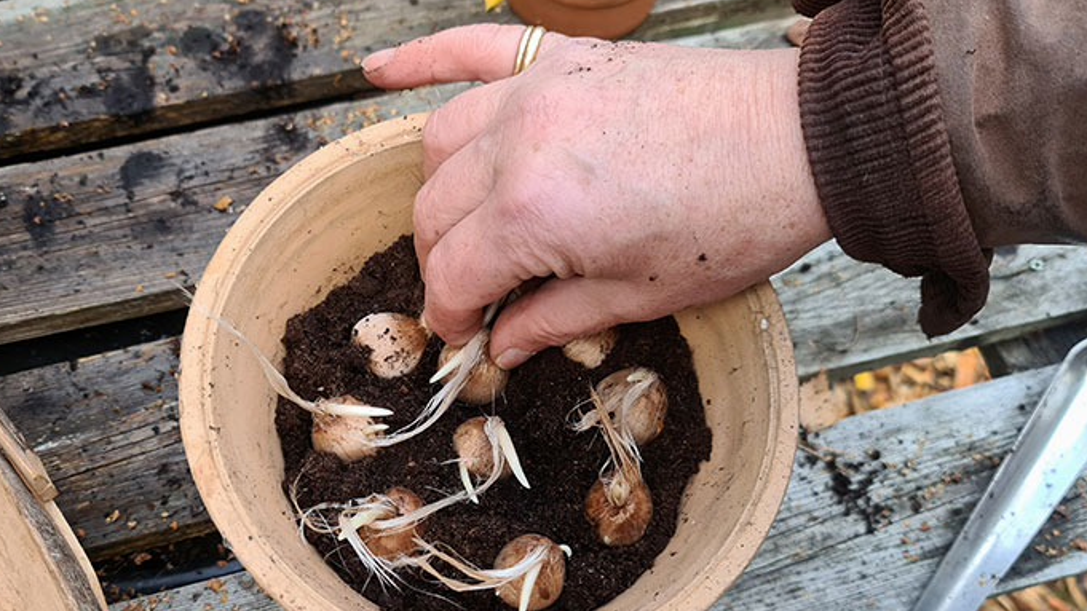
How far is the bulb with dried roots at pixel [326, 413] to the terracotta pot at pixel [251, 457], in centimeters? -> The distance is about 3.4 centimeters.
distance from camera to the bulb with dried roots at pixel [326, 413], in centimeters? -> Roughly 44.7 centimeters.
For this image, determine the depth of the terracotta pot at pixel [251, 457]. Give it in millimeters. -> 431 millimeters or so.
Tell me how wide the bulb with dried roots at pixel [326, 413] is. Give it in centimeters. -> Just about 2.3 centimeters.
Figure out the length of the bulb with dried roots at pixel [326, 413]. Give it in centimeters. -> close to 9.4 centimeters
